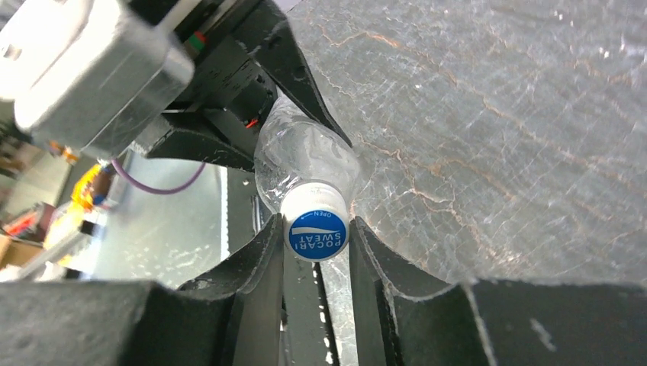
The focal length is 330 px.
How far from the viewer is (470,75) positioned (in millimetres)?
316

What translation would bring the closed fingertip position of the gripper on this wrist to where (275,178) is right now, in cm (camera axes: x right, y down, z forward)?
(-2.3, -2.0, 3.0)

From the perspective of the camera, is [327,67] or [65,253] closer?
[327,67]

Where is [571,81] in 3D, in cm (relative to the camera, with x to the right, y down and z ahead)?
(19.7, -8.1, 25.8)

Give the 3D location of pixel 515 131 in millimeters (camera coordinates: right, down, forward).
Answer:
(157, -43, 266)

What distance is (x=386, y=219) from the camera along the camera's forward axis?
297mm

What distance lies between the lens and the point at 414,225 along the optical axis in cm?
27.9

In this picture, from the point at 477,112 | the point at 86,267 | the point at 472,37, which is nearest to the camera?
the point at 477,112

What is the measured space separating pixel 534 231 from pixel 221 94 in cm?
22.4

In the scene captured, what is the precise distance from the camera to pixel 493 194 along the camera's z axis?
0.831 ft

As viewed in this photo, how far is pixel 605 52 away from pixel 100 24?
0.330m

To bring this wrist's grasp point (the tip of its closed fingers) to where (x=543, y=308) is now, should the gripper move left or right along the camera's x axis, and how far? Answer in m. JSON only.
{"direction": "right", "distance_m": 0.024}

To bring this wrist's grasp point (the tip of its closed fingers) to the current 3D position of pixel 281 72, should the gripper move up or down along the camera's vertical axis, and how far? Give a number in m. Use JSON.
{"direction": "up", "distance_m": 0.071}

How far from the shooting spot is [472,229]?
0.251 meters

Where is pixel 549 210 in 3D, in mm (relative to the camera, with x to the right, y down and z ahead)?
(158, 18, 227)

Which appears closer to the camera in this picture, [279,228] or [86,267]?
[279,228]

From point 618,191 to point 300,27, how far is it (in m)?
0.503

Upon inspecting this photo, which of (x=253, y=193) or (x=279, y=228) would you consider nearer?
(x=279, y=228)

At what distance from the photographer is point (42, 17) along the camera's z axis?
0.264ft

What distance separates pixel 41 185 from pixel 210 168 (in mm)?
4974

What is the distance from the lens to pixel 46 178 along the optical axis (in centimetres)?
417.5

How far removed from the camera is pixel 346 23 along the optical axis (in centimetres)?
48.4

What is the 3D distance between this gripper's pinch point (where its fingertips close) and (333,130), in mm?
76

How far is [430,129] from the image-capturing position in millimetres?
314

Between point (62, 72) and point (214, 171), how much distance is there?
1.428ft

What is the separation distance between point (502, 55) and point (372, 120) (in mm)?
136

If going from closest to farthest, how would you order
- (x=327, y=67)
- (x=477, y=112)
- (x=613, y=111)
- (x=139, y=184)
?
(x=613, y=111)
(x=477, y=112)
(x=139, y=184)
(x=327, y=67)
